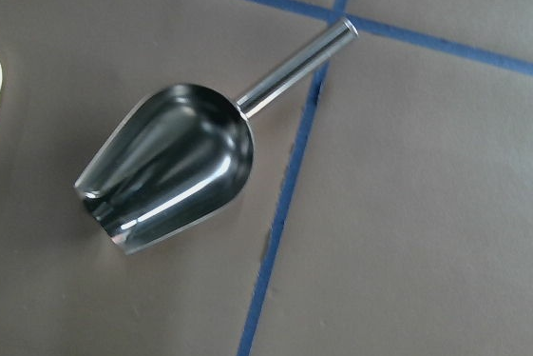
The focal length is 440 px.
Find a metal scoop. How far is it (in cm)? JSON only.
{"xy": [175, 162], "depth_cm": 32.5}
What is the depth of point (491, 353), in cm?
36.2
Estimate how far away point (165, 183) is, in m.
0.33
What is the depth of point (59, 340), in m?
0.36
